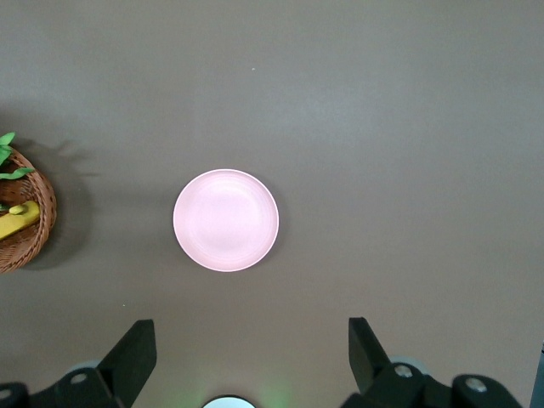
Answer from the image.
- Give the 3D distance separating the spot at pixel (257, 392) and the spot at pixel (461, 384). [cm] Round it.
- About 71 cm
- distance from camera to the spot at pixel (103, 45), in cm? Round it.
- About 58 cm
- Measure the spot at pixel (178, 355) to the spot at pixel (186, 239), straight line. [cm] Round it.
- About 26 cm
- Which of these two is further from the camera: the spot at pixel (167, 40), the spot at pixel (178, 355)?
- The spot at pixel (178, 355)
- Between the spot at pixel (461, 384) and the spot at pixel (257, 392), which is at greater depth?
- The spot at pixel (257, 392)
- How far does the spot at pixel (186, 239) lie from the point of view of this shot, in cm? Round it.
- About 63 cm
